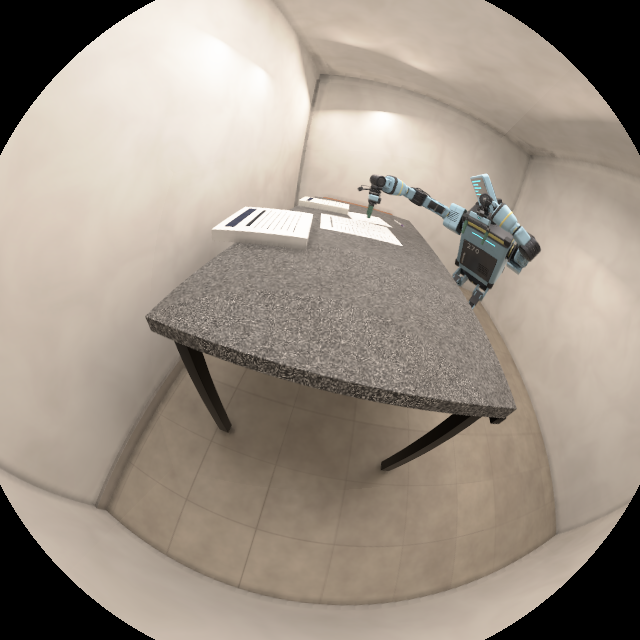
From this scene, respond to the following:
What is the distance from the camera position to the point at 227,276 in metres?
0.571

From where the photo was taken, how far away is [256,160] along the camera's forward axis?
1.262 metres

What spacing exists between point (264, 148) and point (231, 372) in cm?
165.5

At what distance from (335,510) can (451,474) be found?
702 millimetres

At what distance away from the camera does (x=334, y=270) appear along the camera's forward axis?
0.697 meters

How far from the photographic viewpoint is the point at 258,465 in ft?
2.718

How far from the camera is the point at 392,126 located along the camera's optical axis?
1745 mm

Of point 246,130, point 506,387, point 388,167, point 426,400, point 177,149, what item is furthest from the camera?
point 388,167

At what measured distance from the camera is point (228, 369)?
120.4 centimetres

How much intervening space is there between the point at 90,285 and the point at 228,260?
0.533m

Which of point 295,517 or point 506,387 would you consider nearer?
point 506,387

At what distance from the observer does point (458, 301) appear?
0.720 m

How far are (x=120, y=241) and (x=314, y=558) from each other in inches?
58.24

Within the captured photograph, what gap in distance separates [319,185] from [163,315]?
2663mm

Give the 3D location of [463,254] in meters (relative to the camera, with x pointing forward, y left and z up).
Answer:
(1.196, -0.968, 0.442)

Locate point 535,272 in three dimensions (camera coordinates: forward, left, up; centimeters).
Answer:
(154.5, -244.0, 53.8)

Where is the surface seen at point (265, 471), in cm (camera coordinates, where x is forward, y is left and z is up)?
(81.3, 25.2, -70.1)

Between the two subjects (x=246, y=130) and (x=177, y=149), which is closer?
(x=177, y=149)

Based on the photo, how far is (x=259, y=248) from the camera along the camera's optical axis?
0.741 m

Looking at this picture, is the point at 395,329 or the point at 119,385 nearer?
the point at 395,329

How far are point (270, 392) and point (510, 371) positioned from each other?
2298mm

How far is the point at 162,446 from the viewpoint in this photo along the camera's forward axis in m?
0.752

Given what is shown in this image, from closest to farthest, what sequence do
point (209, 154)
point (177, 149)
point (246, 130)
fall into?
point (177, 149), point (209, 154), point (246, 130)
